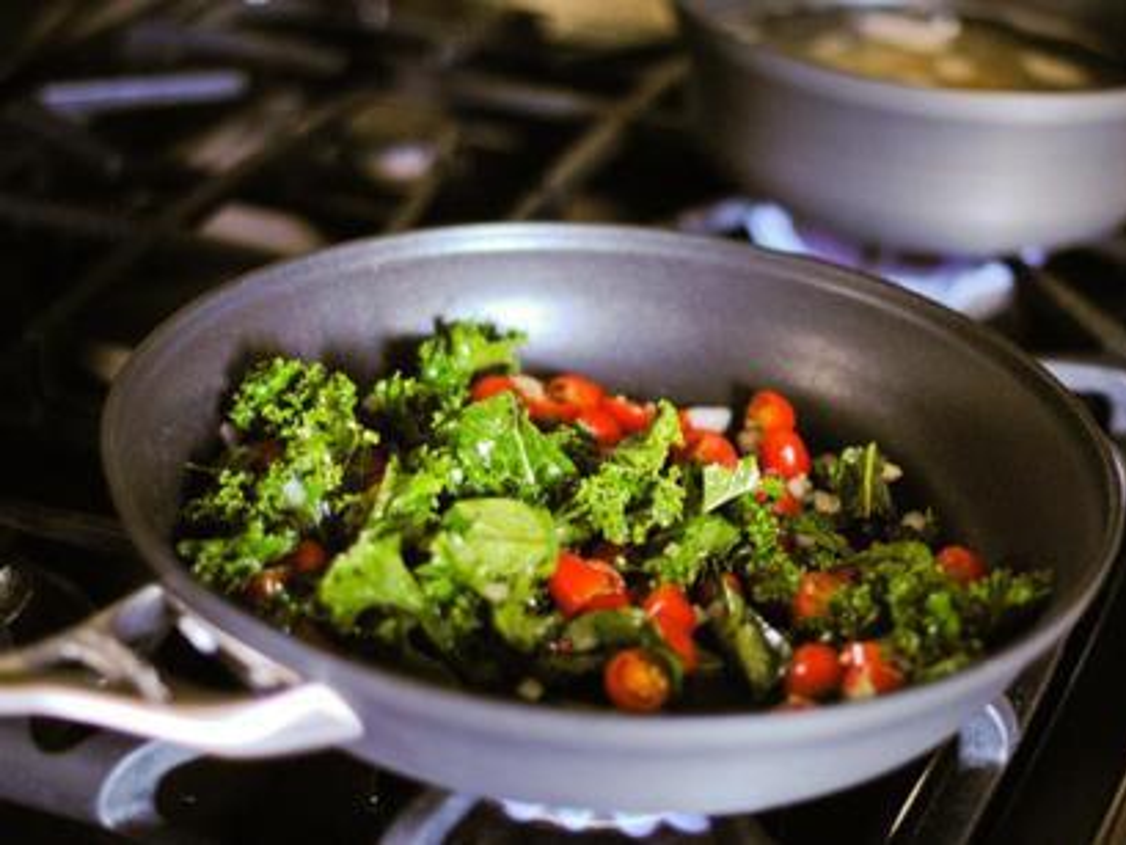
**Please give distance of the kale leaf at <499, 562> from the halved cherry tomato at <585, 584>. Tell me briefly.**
approx 3.0 cm

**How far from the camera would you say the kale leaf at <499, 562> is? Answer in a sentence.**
The kale leaf at <499, 562> sits about 59.6 cm away.

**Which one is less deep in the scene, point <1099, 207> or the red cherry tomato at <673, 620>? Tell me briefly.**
Going with the red cherry tomato at <673, 620>.

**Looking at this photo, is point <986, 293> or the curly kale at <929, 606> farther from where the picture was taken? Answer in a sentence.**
That's point <986, 293>.

